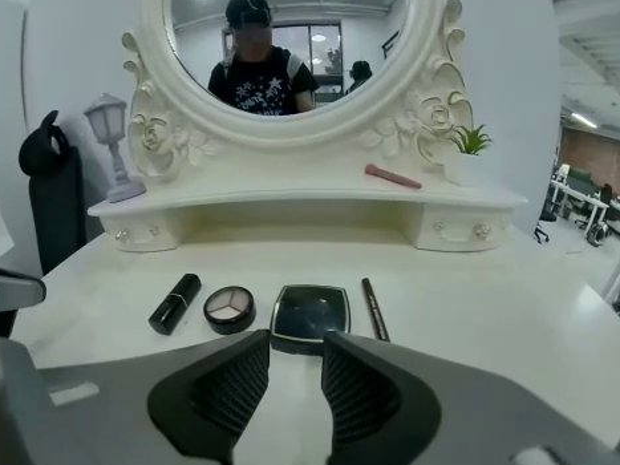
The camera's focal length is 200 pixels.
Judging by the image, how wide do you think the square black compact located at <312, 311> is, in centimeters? 6.6 centimeters
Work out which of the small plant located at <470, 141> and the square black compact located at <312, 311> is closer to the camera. The square black compact
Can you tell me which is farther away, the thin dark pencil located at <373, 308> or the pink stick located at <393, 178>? The pink stick
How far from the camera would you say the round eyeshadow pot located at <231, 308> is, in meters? 0.173 meters
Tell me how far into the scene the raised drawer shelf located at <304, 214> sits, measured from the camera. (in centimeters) 36.5 centimeters
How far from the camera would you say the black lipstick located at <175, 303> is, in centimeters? 17.8 centimeters
